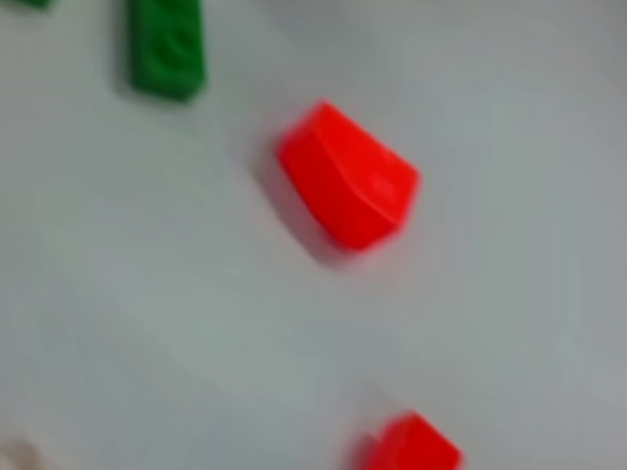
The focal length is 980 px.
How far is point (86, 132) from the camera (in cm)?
21.9
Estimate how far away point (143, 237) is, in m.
0.216
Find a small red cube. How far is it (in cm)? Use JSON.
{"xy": [352, 181], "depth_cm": 23.2}
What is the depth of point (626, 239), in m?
0.300
